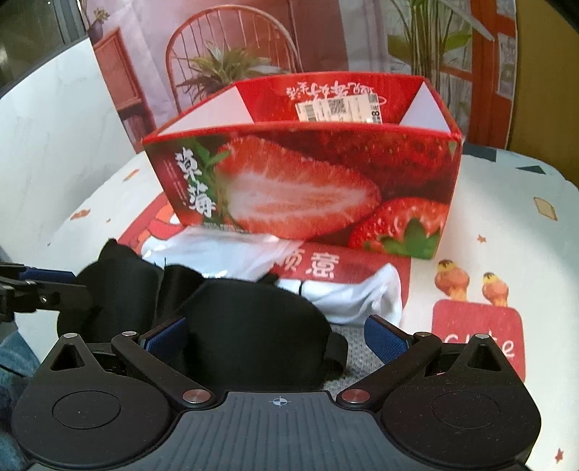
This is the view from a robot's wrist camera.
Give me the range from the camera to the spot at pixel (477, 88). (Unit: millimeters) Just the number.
370
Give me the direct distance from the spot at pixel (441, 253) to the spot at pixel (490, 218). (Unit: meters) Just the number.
0.102
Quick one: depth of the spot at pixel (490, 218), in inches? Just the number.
9.8
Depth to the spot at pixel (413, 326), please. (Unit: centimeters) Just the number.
19.3
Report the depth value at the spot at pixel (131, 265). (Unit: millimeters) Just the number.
193
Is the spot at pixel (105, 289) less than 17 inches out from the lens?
Yep.
